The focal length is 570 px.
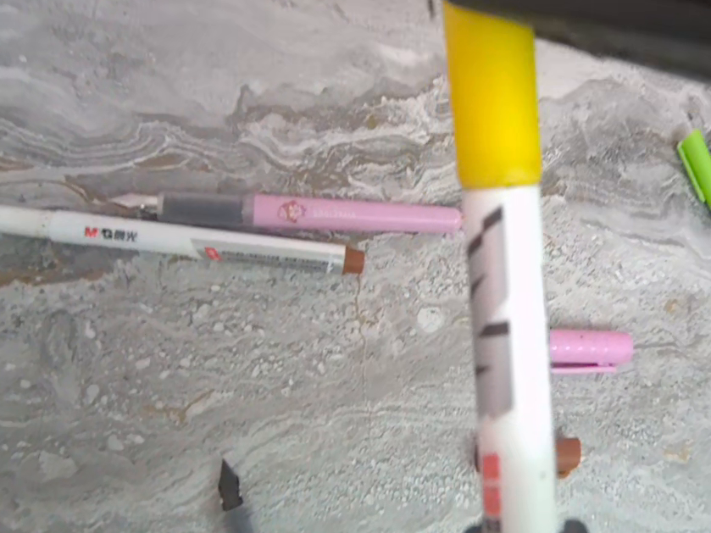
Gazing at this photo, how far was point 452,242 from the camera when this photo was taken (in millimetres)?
247

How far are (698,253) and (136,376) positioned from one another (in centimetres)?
24.6

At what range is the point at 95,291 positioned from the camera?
23.1 centimetres

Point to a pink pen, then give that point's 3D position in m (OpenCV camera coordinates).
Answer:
(339, 215), at (-0.004, -0.019, 0.236)

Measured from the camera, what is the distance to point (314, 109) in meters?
0.256

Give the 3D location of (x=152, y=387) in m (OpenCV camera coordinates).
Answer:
(-0.063, 0.037, 0.225)

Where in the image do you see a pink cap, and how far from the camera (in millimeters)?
(589, 351), 230 millimeters

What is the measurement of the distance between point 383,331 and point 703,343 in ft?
0.508

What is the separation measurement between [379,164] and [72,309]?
4.56 inches

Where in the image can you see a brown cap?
(568, 457)

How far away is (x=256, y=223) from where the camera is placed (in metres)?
0.234

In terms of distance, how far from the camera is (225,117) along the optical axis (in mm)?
251

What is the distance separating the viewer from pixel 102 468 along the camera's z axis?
0.218 metres

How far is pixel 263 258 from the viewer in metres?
0.230

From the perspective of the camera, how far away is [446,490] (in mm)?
224

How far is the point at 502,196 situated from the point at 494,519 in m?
0.042

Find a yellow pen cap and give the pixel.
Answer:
[491,105]

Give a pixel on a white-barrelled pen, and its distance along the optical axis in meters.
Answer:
[513, 342], 0.071 meters

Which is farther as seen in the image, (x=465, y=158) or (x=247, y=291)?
(x=247, y=291)

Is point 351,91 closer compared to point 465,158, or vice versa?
point 465,158

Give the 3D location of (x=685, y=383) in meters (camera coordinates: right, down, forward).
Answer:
(0.153, 0.053, 0.242)
